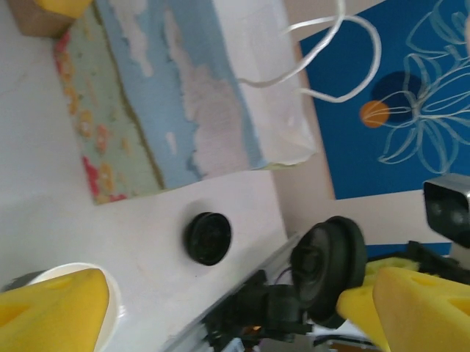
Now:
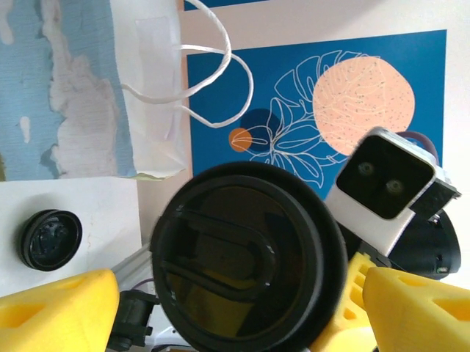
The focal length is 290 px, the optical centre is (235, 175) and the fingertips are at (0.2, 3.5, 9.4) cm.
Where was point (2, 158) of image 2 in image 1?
[160, 170]
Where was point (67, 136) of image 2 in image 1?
[202, 140]
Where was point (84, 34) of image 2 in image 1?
[199, 44]
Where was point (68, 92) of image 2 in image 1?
[196, 101]
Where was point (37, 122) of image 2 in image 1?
[178, 134]
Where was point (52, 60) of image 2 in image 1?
[180, 78]
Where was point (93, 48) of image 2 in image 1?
[208, 55]
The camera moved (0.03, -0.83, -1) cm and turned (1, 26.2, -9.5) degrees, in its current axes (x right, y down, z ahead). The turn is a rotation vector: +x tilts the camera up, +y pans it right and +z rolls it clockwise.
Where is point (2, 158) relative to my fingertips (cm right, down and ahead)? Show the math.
Match in image 1: (160, 170)
Lens distortion: small, but the shift is too small to rely on once the turn is undone
Depth ≈ 23.4 cm
Right of the camera ≈ -19.1 cm
Down from the camera ≈ -1.4 cm
Offset = (right, down, depth) − fingertips = (-19.1, -1.4, 23.4) − (0.2, 3.5, 9.4) = (-19.3, -4.9, 14.0) cm
Between the fingers? no
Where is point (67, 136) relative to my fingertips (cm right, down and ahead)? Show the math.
Match in image 1: (202, 140)
Lens distortion: small, but the shift is too small to rely on once the turn is undone
Depth ≈ 22.3 cm
Right of the camera ≈ -13.1 cm
Down from the camera ≈ -3.1 cm
Offset = (right, down, depth) − fingertips = (-13.1, -3.1, 22.3) − (0.2, 3.5, 9.4) = (-13.3, -6.6, 12.9) cm
Between the fingers? no
